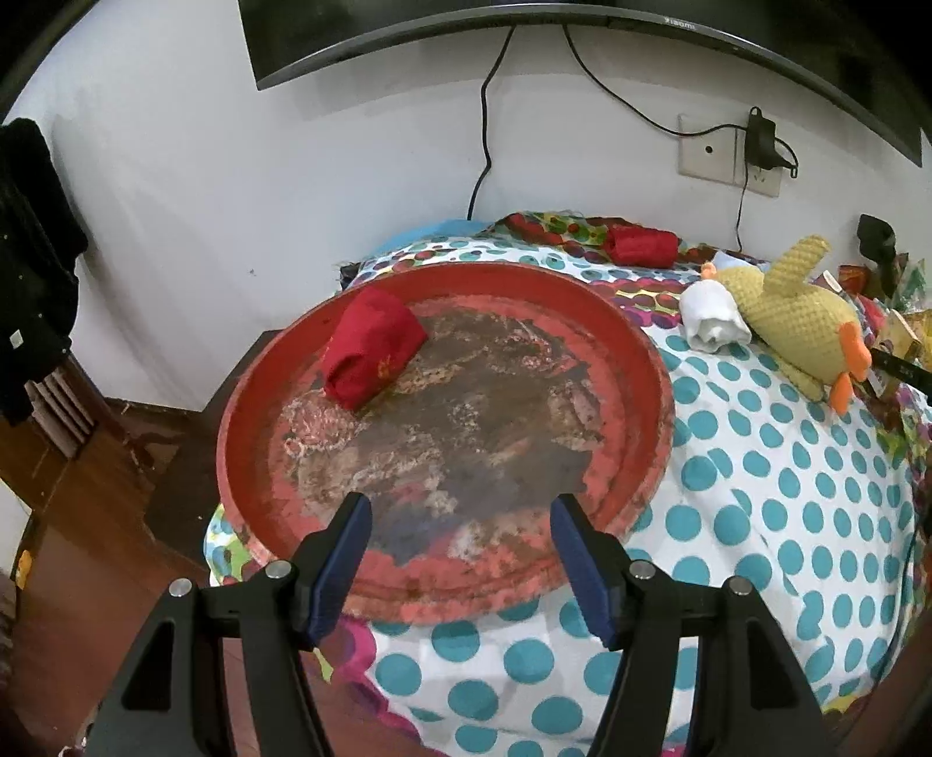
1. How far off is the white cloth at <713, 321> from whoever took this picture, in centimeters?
24.0
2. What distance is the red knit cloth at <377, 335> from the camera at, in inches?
10.5
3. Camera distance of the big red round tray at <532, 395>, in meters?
0.258
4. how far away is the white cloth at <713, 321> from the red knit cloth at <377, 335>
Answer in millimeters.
279
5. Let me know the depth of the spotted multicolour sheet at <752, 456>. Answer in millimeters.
188
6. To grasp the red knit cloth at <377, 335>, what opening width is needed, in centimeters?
6.4
